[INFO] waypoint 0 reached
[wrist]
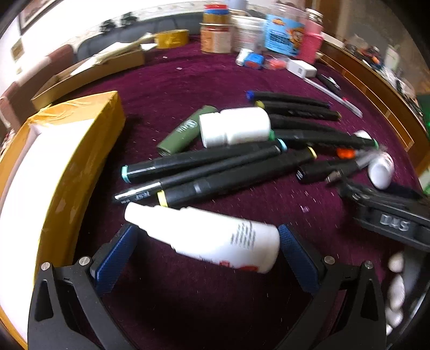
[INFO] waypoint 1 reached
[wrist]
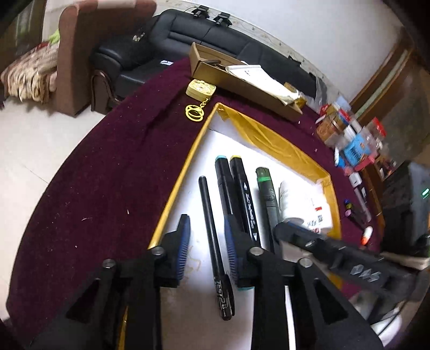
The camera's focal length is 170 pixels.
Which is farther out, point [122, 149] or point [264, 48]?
Point [264, 48].
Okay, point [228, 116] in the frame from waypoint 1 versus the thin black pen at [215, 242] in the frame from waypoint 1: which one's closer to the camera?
The thin black pen at [215, 242] in the frame from waypoint 1.
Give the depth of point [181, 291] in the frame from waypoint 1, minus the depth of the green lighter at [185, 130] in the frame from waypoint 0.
-0.040 meters.
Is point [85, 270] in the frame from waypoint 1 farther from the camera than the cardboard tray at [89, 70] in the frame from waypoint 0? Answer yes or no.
No.
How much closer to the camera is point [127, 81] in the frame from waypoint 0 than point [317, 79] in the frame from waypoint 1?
0.863 meters.
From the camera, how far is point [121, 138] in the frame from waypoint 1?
~0.161 meters.
